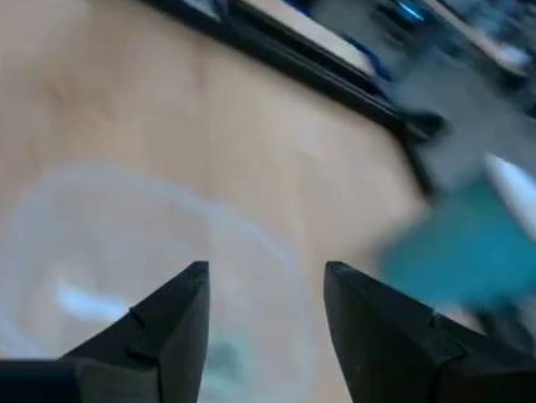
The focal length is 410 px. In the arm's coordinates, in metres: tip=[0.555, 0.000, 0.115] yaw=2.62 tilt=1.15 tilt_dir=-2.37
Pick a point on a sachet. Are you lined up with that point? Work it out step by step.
Sachet: at (83, 301)
Spot straight below the gripper: (112, 391)
Gap right in the image ≈ -0.024 m
Gap up in the image ≈ 0.037 m
Image right, in the arm's axes = (cos(yaw), sin(yaw)) = (cos(2.62), sin(2.62)) = (-0.867, 0.498)
Image up, in the arm's axes = (-sin(yaw), cos(yaw)) = (-0.498, -0.867)
Move = gap right * image right + gap up * image up = -0.024 * (-0.867, 0.498) + 0.037 * (-0.498, -0.867) = (0.002, -0.044) m
Target = tip + move = (0.555, 0.000) + (0.002, -0.044) = (0.557, -0.044) m
Distance to move = sqrt(0.002^2 + (-0.044)^2) = 0.044 m
Lined up (within 0.02 m)? 0.044 >= 0.02, so no
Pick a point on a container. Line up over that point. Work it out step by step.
Container: at (136, 281)
Spot straight below the gripper: (112, 391)
Gap right in the image ≈ 0.001 m
Gap up in the image ≈ 0.056 m
Image right, in the arm's axes = (cos(yaw), sin(yaw)) = (cos(2.62), sin(2.62)) = (-0.867, 0.498)
Image up, in the arm's axes = (-sin(yaw), cos(yaw)) = (-0.498, -0.867)
Move = gap right * image right + gap up * image up = 0.001 * (-0.867, 0.498) + 0.056 * (-0.498, -0.867) = (-0.029, -0.048) m
Target = tip + move = (0.555, 0.000) + (-0.029, -0.048) = (0.526, -0.048) m
Distance to move = sqrt((-0.029)^2 + (-0.048)^2) = 0.056 m
Lined up before the move (within 0.02 m)? 0.056 >= 0.02, so no
